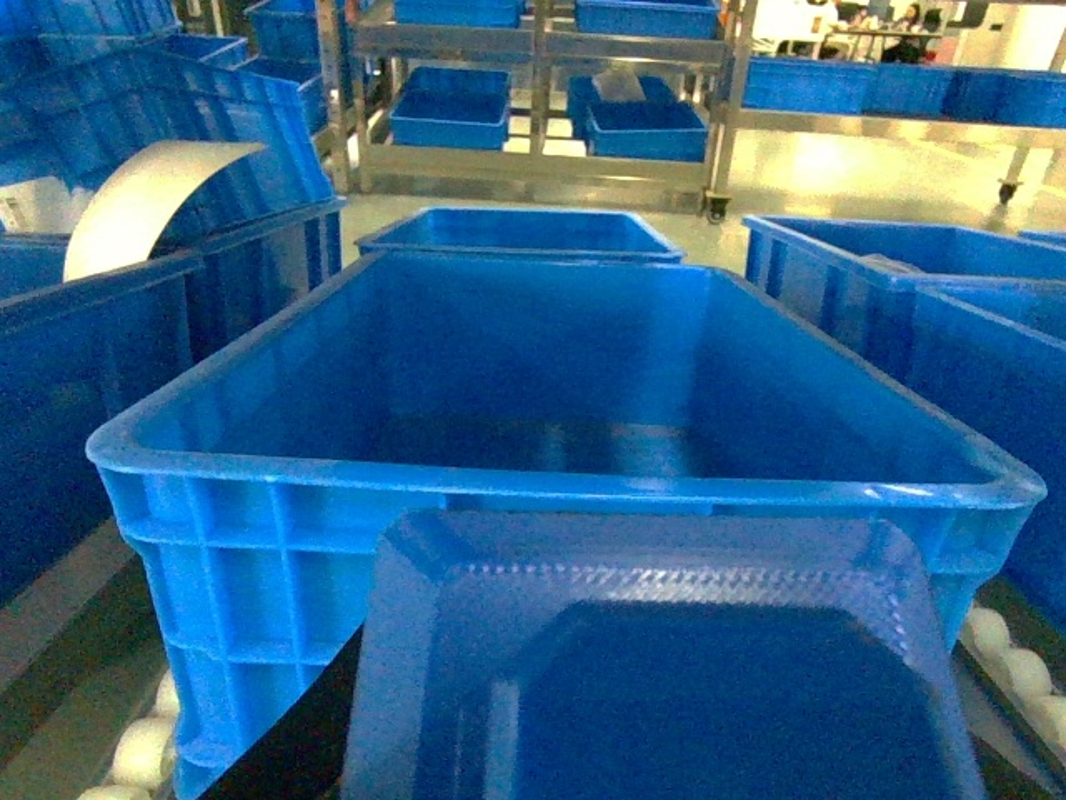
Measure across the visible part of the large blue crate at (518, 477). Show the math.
Actual size: about 31.4 cm
Edge pixels: (140, 554), (917, 397)
Size in pixels = sqrt((917 - 140)^2 + (554 - 397)^2) = 793 px
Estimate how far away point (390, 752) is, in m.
0.066
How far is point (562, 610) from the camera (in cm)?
7.0
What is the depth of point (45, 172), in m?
0.587
